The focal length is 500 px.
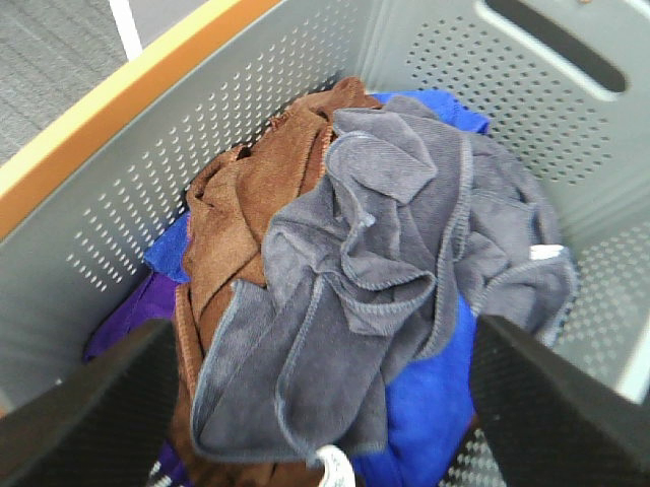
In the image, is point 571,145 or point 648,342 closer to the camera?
point 648,342

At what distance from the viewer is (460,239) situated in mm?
356

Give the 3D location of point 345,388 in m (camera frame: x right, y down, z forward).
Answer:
(0.013, 0.094, 0.283)

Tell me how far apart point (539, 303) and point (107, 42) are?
4.414 ft

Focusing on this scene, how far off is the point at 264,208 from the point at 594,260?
0.23 meters

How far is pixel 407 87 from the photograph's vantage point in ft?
1.44

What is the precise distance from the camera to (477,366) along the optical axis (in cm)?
11.6

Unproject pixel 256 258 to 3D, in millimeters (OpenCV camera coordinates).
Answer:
(-44, 25, 333)

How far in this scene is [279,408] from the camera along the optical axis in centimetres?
25.8

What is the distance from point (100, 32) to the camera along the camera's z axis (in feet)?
4.45

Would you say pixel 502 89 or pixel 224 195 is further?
pixel 502 89

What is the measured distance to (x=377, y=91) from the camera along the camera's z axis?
0.45m

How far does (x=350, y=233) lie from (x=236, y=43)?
0.13 meters

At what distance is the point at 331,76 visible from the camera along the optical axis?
409 millimetres

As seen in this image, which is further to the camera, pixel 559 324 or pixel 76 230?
pixel 559 324

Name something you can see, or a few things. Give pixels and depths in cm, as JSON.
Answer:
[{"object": "brown cloth", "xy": [244, 213], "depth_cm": 33.4}, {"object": "small white tag", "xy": [547, 252], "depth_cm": 36.4}, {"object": "grey perforated basket", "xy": [254, 113], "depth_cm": 35.0}, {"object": "grey-lavender towel", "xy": [395, 275], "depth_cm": 31.7}, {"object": "blue cloth", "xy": [427, 416], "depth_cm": 29.7}]

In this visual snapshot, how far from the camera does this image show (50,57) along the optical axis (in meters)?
1.31

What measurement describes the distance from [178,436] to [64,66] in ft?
4.20
